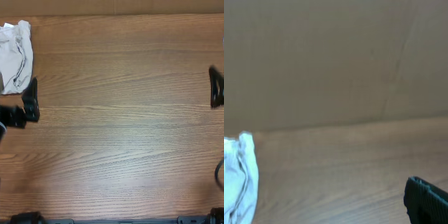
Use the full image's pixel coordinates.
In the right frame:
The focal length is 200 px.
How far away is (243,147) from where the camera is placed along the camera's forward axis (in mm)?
523

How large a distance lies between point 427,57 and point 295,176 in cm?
53.1

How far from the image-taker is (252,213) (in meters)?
0.421

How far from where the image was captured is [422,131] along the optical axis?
75.2 cm

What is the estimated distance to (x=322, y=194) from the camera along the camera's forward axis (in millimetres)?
500

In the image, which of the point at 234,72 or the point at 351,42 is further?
the point at 351,42

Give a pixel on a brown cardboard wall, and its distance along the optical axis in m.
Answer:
(309,62), 0.553 m

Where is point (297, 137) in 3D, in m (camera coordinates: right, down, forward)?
(-0.126, 0.082, 0.650)

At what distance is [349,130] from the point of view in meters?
0.709

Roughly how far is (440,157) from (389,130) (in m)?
0.169

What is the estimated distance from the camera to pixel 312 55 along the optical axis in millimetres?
543

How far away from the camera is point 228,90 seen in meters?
0.533

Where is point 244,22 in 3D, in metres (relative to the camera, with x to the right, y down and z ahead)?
(-0.211, -0.209, 0.444)

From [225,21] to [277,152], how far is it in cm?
37.3

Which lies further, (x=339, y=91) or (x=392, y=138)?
(x=392, y=138)

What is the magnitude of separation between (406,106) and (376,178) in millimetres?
321

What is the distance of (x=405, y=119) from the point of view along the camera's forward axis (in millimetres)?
797

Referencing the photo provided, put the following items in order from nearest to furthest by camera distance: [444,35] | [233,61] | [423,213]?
1. [423,213]
2. [233,61]
3. [444,35]
